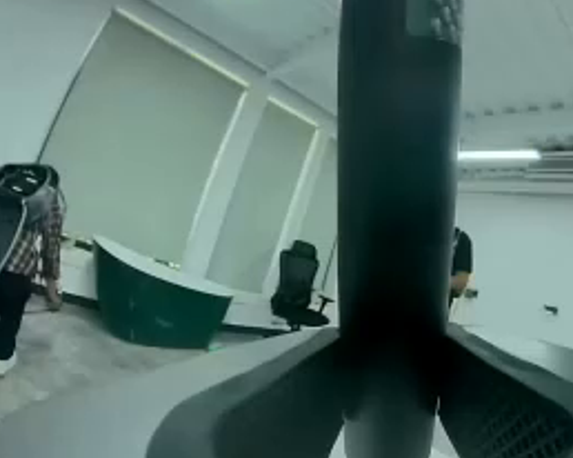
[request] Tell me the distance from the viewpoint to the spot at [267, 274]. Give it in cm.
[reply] 384
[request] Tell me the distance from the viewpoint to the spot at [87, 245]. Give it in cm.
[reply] 297
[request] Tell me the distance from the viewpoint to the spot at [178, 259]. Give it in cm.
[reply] 339
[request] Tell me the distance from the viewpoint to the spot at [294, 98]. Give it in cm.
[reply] 362
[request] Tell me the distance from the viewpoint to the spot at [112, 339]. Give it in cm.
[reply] 252
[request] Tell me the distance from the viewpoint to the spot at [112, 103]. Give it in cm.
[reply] 284
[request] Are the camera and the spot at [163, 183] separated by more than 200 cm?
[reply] yes
